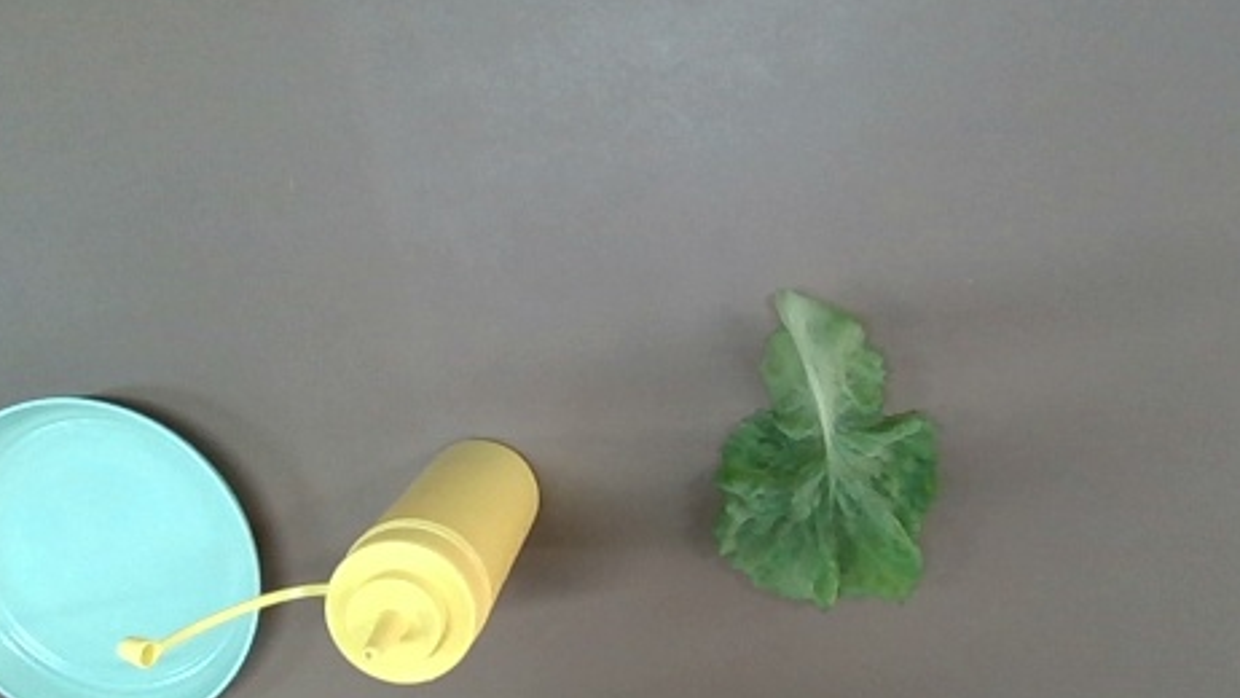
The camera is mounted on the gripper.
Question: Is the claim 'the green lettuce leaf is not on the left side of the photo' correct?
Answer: yes

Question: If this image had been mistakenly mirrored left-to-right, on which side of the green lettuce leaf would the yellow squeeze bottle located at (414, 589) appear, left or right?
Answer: right

